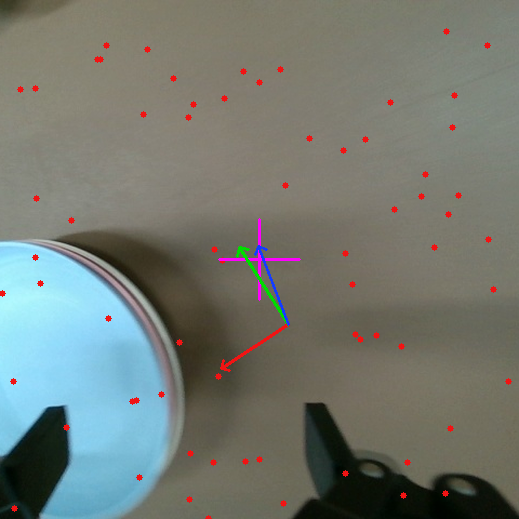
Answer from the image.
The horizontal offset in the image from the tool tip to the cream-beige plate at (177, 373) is 1.1 centimeters to the left.
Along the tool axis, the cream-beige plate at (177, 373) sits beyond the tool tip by 9.6 centimeters.
